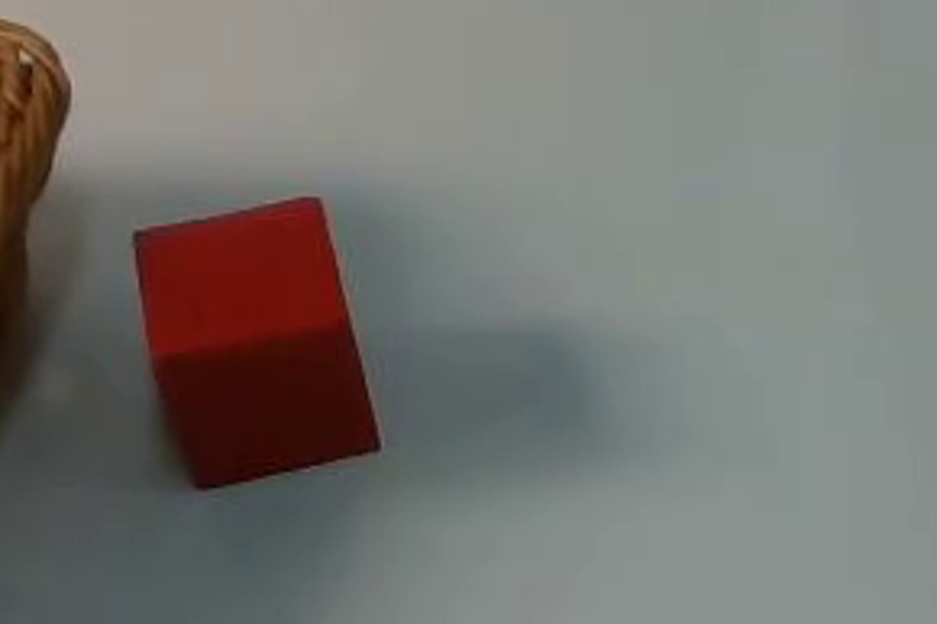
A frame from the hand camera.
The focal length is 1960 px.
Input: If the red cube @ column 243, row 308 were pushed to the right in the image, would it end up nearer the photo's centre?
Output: yes
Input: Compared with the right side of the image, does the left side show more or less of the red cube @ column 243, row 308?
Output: more
